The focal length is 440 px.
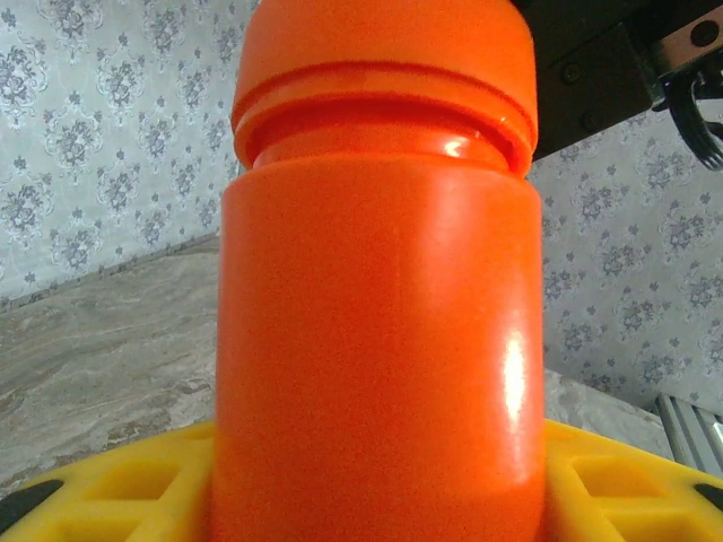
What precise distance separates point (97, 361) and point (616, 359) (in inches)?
26.56

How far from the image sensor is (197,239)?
0.729m

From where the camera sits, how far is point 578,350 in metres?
0.673

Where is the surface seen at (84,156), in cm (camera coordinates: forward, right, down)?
(49.9, -32.2, -13.1)

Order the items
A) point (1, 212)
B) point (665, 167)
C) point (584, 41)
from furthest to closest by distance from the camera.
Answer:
1. point (665, 167)
2. point (1, 212)
3. point (584, 41)

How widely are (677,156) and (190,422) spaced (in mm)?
639

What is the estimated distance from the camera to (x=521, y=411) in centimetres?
5.7

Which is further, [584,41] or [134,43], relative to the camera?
[134,43]

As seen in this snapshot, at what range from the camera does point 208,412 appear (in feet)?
1.326

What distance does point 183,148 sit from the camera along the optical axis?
634mm

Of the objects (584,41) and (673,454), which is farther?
(673,454)

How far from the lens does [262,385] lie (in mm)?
54

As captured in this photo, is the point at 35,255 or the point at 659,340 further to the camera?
the point at 659,340

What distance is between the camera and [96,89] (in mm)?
484

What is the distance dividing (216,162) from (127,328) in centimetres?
33.1

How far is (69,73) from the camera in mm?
452

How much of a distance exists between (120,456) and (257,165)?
50 millimetres

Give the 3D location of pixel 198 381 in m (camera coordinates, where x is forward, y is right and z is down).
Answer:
(0.436, -0.167, 0.108)

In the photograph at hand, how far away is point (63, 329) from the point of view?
453 mm

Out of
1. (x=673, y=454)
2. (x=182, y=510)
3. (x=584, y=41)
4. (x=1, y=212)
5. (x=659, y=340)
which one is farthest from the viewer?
(x=659, y=340)

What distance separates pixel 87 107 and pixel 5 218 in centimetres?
14.5

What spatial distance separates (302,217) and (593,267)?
2.193ft

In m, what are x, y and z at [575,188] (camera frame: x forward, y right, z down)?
(0.612, 0.289, -0.116)
